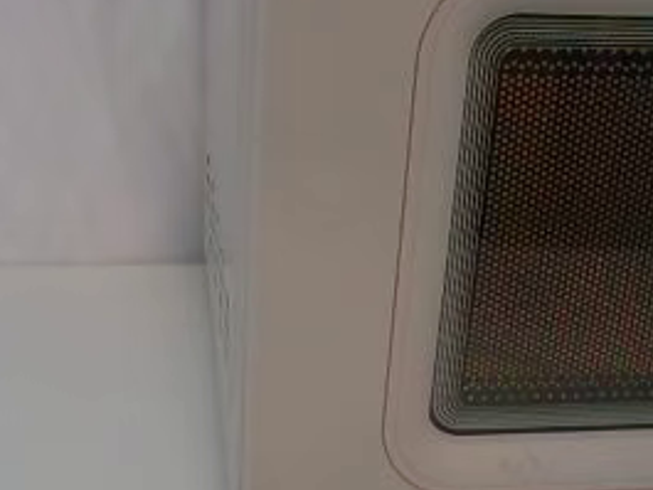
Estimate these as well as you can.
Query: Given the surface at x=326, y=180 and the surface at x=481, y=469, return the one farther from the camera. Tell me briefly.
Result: It's the surface at x=481, y=469.
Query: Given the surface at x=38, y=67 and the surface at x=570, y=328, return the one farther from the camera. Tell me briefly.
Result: It's the surface at x=38, y=67.
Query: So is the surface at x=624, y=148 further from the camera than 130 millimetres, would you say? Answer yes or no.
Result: Yes.
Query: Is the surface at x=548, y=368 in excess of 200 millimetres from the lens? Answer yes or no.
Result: Yes.
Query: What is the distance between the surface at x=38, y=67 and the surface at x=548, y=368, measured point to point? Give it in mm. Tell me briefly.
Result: Straight line: 346 millimetres.
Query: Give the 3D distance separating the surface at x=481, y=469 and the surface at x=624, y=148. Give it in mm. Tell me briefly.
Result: Straight line: 103 millimetres.
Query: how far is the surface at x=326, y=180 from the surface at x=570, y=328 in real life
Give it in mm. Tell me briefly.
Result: Around 90 millimetres, point to point.
